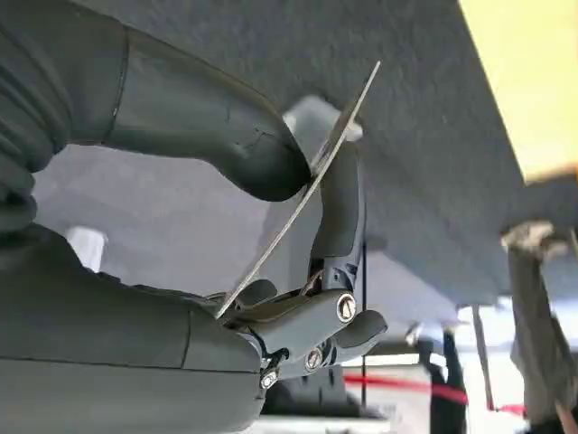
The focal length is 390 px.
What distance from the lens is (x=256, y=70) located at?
4.250ft

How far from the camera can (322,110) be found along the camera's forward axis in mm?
1371

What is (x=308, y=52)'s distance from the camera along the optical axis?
3.992 ft

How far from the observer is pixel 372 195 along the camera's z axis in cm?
189.7

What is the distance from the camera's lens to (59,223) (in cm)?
248.0

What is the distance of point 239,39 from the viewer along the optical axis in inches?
47.15

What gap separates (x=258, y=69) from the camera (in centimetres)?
129.0

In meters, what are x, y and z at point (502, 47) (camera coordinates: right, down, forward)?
(0.178, -0.141, 0.317)

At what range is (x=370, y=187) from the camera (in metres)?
1.83

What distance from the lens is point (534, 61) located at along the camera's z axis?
32.6 centimetres
